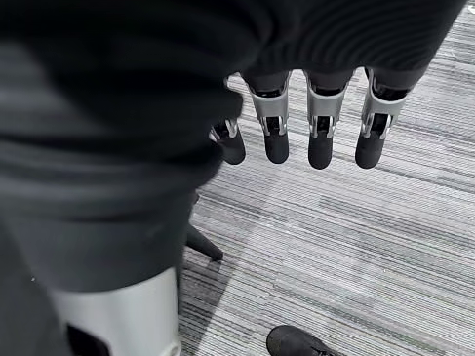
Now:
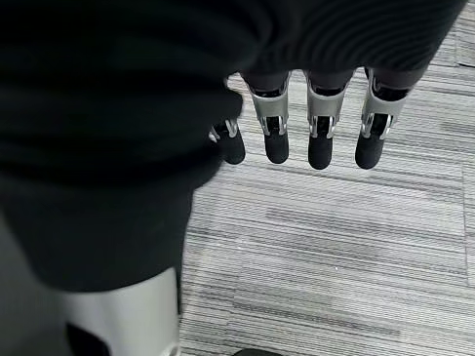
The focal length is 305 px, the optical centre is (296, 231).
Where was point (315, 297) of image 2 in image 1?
[356, 297]
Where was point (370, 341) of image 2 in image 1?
[409, 355]
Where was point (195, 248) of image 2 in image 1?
[246, 225]
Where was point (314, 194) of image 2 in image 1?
[374, 188]
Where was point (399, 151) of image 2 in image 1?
out of view
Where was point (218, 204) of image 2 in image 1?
[274, 185]
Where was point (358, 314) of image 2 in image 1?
[401, 324]
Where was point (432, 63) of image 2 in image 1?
out of view
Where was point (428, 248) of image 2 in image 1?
out of view
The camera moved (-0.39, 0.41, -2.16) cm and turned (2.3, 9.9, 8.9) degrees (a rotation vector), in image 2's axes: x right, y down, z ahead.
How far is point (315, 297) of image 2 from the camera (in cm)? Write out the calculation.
In image 1: (356, 297)
Lens distortion: small
Corrected for the turn = (356, 297) rotated by (-2.3, -9.9, -8.9) degrees = (313, 302)
Parallax in y = 302 - 297 = 5 px, too small to triangulate
Estimated depth: about 57.9 cm
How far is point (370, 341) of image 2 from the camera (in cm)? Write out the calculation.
In image 1: (409, 355)
Lens distortion: small
Corrected for the turn = (409, 355) rotated by (-2.3, -9.9, -8.9) degrees = (371, 348)
Parallax in y = 348 - 341 = 7 px, too small to triangulate
Estimated depth: about 54.7 cm
